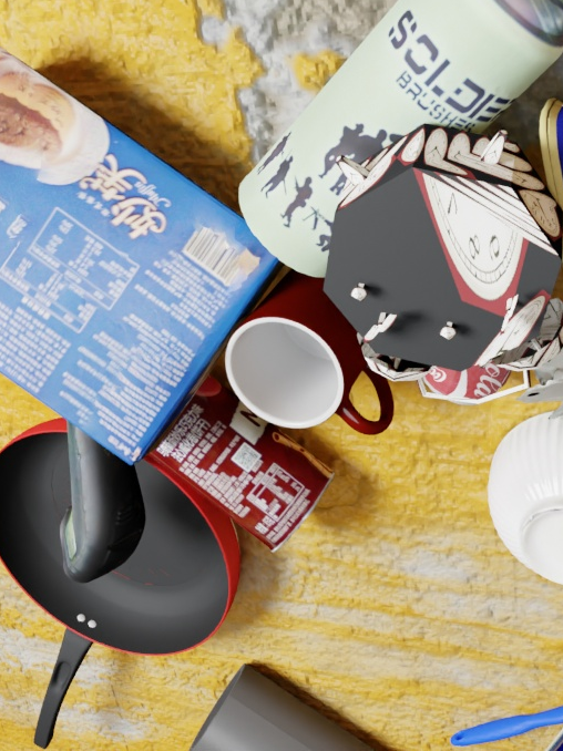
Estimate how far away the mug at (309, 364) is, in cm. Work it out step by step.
Opposite edges: (227, 378), (386, 378)
True size ≈ 9.5 cm
Size in the image = 386 - 227 = 159 px
Focal length ≈ 1020 px
Distance from the camera = focal length · true size / size in the image = 1020 · 9.5 / 159 = 60.9 cm
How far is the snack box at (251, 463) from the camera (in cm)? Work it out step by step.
Opposite edges: (179, 416), (307, 515)
True size ≈ 10.9 cm
Size in the image = √((307 - 179)² + (515 - 416)²) = 162 px
Distance from the camera = focal length · true size / size in the image = 1020 · 10.9 / 162 = 68.6 cm
